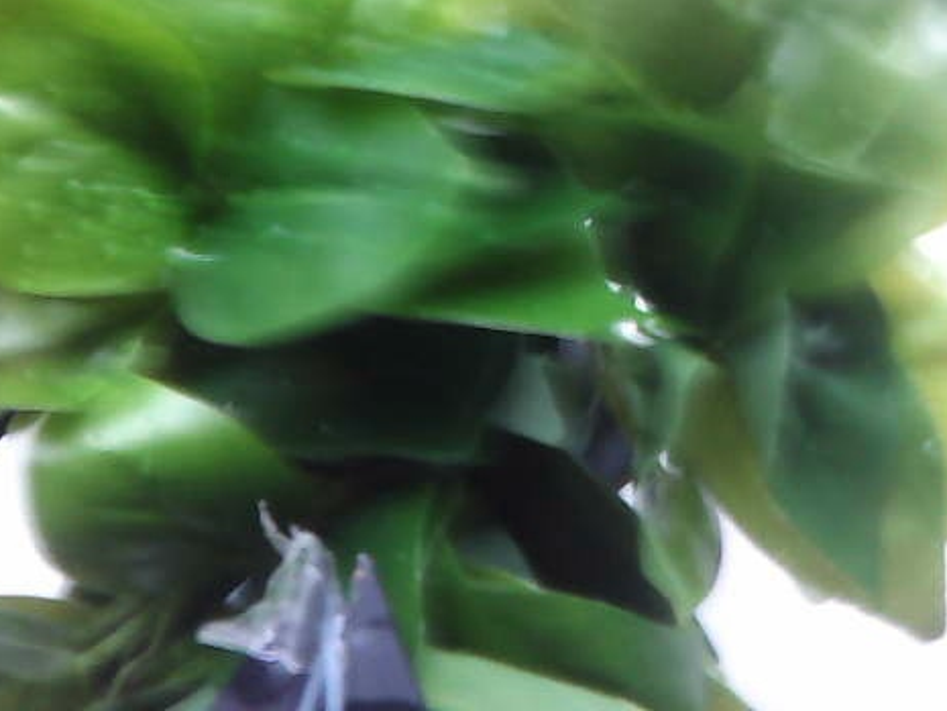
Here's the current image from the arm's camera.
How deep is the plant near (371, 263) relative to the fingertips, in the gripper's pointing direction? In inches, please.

Measured along the approach axis, the fingertips are short of the plant near (371, 263) by 1.5 in.

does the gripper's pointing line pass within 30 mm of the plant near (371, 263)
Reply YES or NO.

YES

